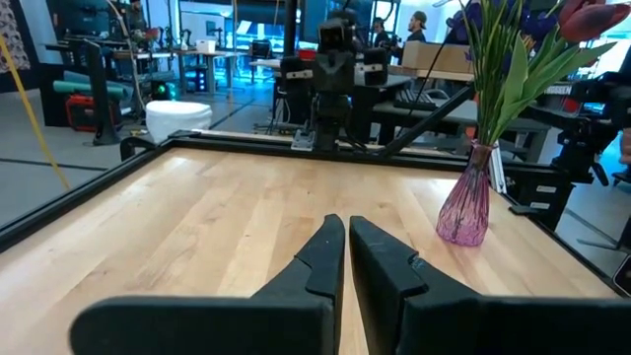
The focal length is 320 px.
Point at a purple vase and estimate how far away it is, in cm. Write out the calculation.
Location: (463, 216)
Edges: (456, 242), (488, 146)
Size in pixels = sqrt((488 - 456)^2 + (242 - 146)^2) = 101 px
Actual size ≈ 14.4 cm
Depth = focal length * actual size / size in pixels = 320 * 14.4 / 101 = 45.6 cm
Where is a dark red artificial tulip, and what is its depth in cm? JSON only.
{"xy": [588, 18], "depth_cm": 32.0}
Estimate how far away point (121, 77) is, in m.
4.047
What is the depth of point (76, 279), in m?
0.331
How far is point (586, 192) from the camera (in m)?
3.474
